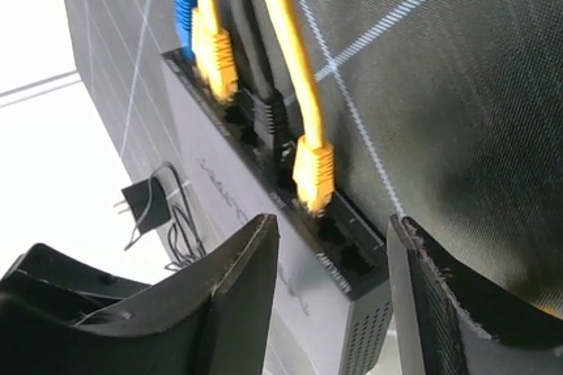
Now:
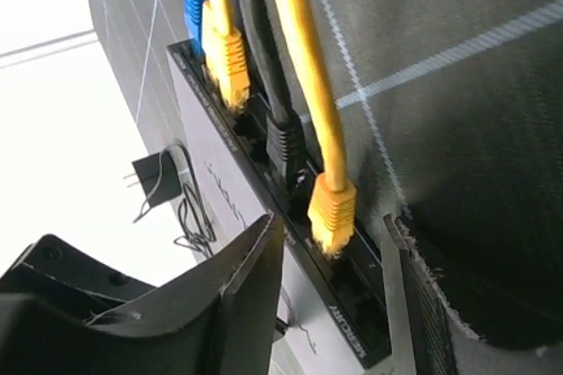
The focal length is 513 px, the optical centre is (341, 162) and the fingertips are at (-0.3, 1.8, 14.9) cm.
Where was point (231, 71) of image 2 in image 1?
[221, 65]
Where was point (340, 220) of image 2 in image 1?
[321, 175]
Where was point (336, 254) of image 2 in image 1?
[320, 212]
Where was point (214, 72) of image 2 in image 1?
[205, 71]
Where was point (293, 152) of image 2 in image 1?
[278, 125]
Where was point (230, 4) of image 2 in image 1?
[218, 6]
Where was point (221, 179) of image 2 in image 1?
[214, 171]
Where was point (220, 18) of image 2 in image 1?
[209, 20]
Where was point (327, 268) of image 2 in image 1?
[313, 224]
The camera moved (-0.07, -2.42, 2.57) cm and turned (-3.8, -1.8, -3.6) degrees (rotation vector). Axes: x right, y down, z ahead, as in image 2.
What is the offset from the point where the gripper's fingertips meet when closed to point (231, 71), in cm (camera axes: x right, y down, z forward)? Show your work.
Match in image 1: (221, 65)
Lens distortion: small
Without the rotation = (221, 65) rotated by (3.8, 1.8, 3.6) degrees = (244, 23)
Disparity in y = 23 - 71 = -48 px
Pixels from centre = 23 - 162 = -139 px
Depth = (focal length * move down - pixels from centre * move ahead) / disparity = (513 * (-2.42) - (-139) * 2.57) / (-48) = (-1241.46 - (-357.23)) / (-48) = -884.23 / (-48) = 18.4 cm
Right of the camera = (x - centre x) * depth / focal length = (231 - 341) * 18.4 / 513 = -3.9 cm
Down from the camera = (y - centre y) * depth / focal length = (71 - 162) * 18.4 / 513 = -3.3 cm
Offset = (right, down, depth) - fingertips = (-3.9, -3.3, 18.4) - (-0.3, 1.8, 14.9) = (-3.6, -5.1, 3.5) cm
Is that point where the fingertips would close? no
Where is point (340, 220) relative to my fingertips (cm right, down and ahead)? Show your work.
Match in image 1: (321, 175)
Lens distortion: small
Without the rotation = (321, 175) rotated by (3.8, 1.8, 3.6) degrees = (337, 140)
Disparity in y = 140 - 220 = -80 px
Pixels from centre = 140 - 162 = -22 px
Depth = (focal length * move down - pixels from centre * move ahead) / disparity = (513 * (-2.42) - (-22) * 2.57) / (-80) = (-1241.46 - (-56.54)) / (-80) = -1184.92 / (-80) = 14.8 cm
Right of the camera = (x - centre x) * depth / focal length = (340 - 341) * 14.8 / 513 = 0.0 cm
Down from the camera = (y - centre y) * depth / focal length = (220 - 162) * 14.8 / 513 = 1.7 cm
Offset = (right, down, depth) - fingertips = (0.0, 1.7, 14.8) - (-0.3, 1.8, 14.9) = (0.3, -0.1, -0.1) cm
Is that point where the fingertips would close? yes
